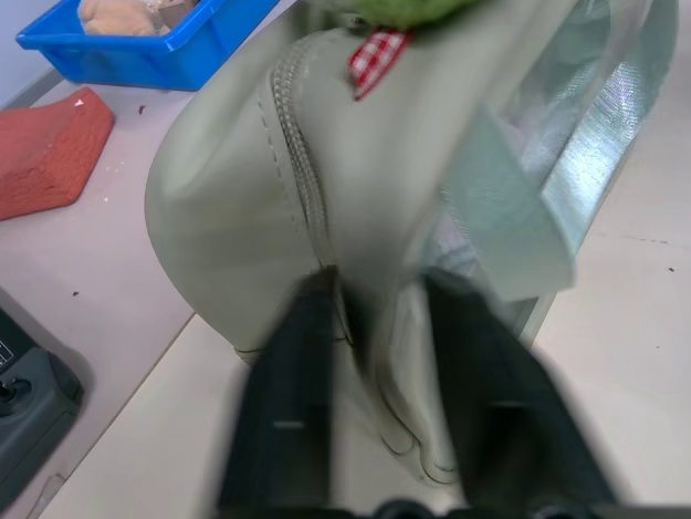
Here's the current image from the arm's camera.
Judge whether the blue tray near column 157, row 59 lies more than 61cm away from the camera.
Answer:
no
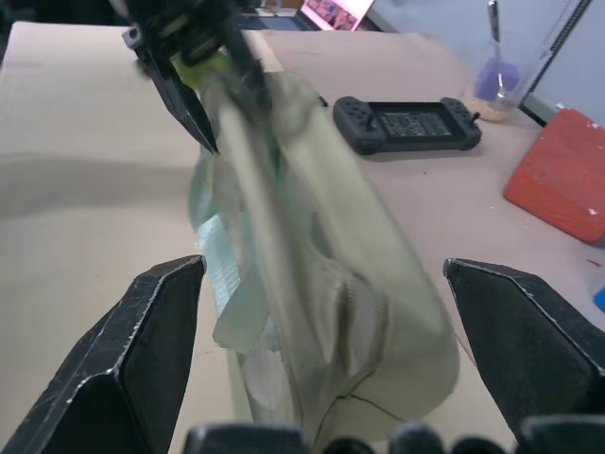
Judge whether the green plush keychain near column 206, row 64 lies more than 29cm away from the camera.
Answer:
no
